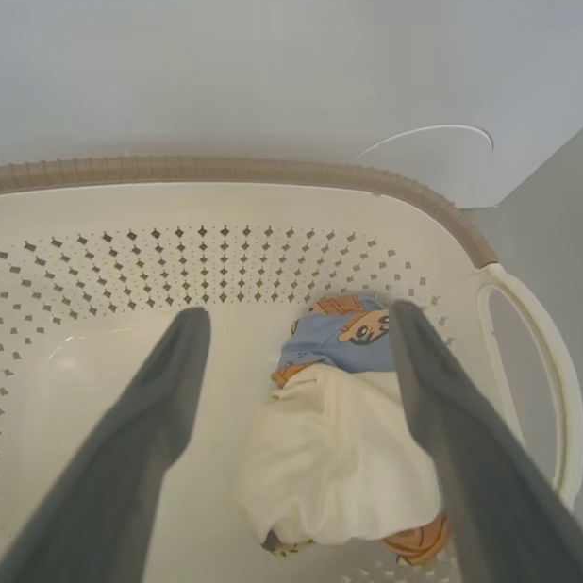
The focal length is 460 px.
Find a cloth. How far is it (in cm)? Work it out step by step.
Location: (336, 480)
Opposite edges: (340, 369), (340, 543)
Span in pixels = 543 - 369 = 174 px
True span ~ 8.3 cm
Distance from the camera = focal length * true span / span in pixels = 460 * 8.3 / 174 = 21.9 cm
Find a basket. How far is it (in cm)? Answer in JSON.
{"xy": [5, 291], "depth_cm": 24.8}
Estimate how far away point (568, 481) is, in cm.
18.1
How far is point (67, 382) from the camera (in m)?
0.293
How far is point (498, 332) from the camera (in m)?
0.241
